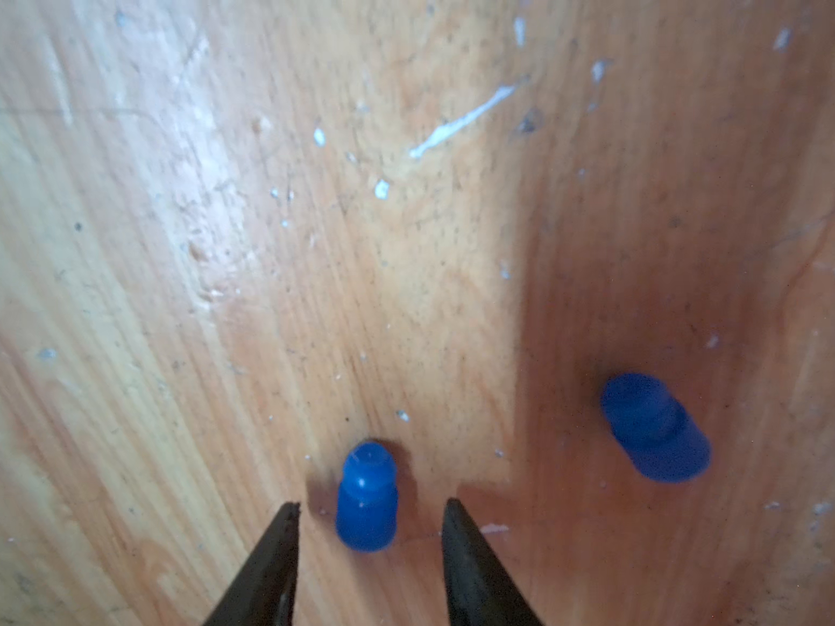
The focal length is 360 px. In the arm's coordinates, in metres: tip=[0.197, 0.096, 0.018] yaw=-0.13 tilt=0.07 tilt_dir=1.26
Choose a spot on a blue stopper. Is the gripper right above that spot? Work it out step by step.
Blue stopper: at (366, 498)
Going straight down, the gripper lands at: (374, 520)
Offset right in the picture: about -0.003 m
Offset up in the picture: about 0.012 m
Picture right, in the arm's axes = (cos(yaw), sin(yaw)) = (cos(-0.13), sin(-0.13)) = (0.992, -0.130)
Picture up, in the arm's axes = (-sin(yaw), cos(yaw)) = (0.130, 0.992)
Move = offset right * picture right + offset up * picture up = -0.003 * (0.992, -0.130) + 0.012 * (0.130, 0.992) = (-0.001, 0.012) m
New position = tip + move = (0.197, 0.096) + (-0.001, 0.012) = (0.196, 0.108) m
Distance to move = sqrt((-0.001)^2 + 0.012^2) = 0.012 m
Lined up (within 0.02 m)? 0.012 < 0.02, so yes
